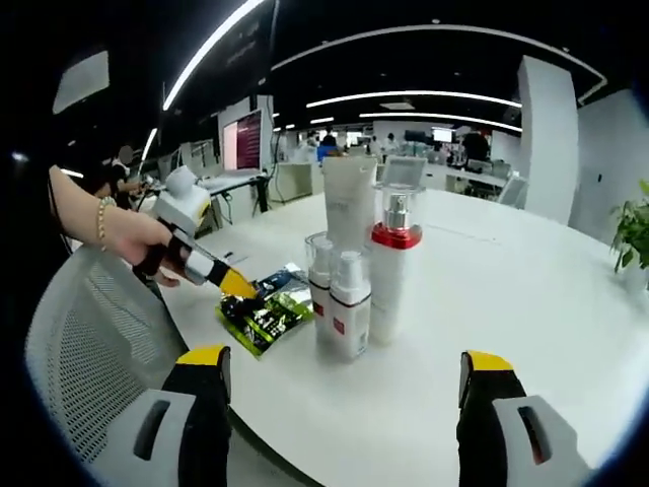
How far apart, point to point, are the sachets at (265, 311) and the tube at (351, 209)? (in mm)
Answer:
Approx. 182 millimetres.
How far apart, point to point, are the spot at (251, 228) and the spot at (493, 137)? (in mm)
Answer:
Approx. 5842 millimetres.
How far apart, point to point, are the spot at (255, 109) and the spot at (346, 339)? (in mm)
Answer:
Approx. 924 millimetres.
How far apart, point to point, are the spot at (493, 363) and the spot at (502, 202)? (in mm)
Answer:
Approx. 1948 millimetres.
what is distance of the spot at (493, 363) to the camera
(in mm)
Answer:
Approx. 74 millimetres.
